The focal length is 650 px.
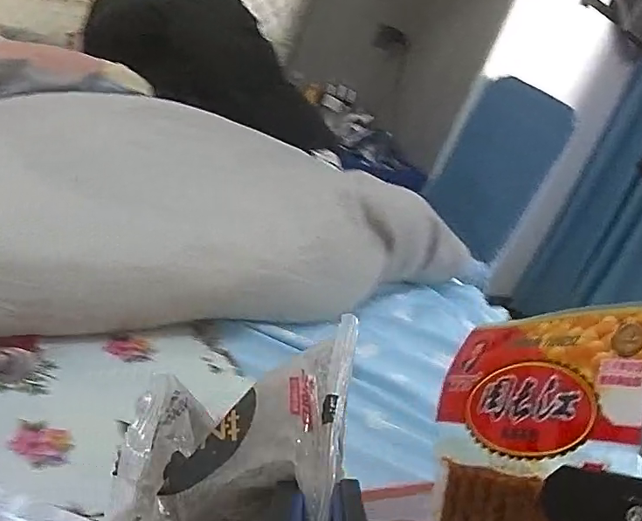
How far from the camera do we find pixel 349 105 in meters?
2.29

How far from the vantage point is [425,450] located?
0.69 meters

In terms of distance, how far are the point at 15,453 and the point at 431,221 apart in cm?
74.5

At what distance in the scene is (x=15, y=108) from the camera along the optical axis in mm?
836

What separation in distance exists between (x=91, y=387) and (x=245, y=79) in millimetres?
769

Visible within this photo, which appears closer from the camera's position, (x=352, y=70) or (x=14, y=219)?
(x=14, y=219)

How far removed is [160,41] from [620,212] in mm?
1871

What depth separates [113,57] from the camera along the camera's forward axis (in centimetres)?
121.1

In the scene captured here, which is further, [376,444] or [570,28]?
[570,28]

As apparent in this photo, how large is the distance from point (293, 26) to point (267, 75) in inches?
37.73

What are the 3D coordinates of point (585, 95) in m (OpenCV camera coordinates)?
(0.967, -0.630, 2.227)

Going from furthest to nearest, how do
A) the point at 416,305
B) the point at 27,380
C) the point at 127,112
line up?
1. the point at 416,305
2. the point at 127,112
3. the point at 27,380

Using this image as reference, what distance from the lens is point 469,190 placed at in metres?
1.99

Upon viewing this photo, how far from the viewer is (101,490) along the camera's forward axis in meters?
0.49

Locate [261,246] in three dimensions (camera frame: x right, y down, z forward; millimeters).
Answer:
(-73, -18, 801)

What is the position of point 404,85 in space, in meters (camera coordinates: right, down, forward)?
(0.292, -0.622, 2.237)

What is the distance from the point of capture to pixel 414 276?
3.526 feet

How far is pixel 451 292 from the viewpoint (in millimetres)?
1140

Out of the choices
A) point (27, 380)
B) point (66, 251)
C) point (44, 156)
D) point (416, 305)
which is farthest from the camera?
point (416, 305)

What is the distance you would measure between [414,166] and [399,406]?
1.54 metres

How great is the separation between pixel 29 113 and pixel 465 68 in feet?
5.01

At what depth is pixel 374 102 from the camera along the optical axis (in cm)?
229.9
